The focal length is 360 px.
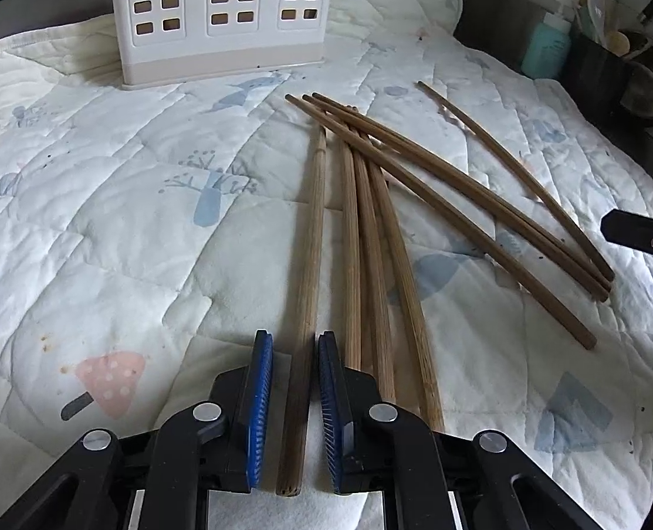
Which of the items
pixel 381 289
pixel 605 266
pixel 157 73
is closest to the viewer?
pixel 381 289

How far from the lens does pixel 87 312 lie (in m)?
0.121

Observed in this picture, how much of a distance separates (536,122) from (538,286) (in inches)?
9.08

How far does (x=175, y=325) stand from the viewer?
4.95 inches

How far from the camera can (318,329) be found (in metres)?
0.134

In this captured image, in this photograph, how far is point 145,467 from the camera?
6.1 centimetres

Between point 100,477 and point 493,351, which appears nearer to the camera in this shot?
point 100,477

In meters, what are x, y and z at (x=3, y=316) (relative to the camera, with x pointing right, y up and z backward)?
(-0.140, -0.025, -0.109)

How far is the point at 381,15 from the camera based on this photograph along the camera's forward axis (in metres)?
0.387

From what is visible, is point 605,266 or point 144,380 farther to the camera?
point 605,266

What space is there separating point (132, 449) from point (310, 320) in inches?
3.19

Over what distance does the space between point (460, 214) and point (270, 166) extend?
106 millimetres

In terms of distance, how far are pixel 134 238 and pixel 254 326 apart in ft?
0.235

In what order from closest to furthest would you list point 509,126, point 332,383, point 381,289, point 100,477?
point 100,477 < point 332,383 < point 381,289 < point 509,126

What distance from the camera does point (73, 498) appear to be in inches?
1.74

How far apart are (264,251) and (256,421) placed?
0.088 metres

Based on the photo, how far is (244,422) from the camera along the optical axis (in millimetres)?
77

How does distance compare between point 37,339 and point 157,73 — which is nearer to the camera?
point 37,339

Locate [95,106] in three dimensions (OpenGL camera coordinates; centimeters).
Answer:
(-18.1, 12.6, -22.3)

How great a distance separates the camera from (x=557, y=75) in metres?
0.427

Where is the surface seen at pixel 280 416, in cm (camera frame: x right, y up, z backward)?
(-1.4, -5.0, -11.2)

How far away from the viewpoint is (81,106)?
0.222 metres

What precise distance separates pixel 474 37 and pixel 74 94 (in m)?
0.617
